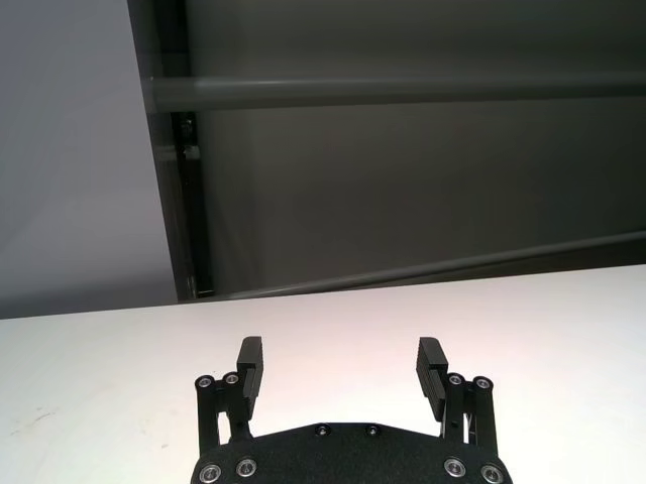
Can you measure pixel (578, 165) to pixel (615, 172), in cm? 14 cm.
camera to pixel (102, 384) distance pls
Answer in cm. 32 cm.
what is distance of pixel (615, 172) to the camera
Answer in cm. 111 cm.
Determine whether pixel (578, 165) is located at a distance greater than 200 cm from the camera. No.
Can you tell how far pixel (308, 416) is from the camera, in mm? 282 mm.
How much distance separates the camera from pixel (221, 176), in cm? 82 cm.
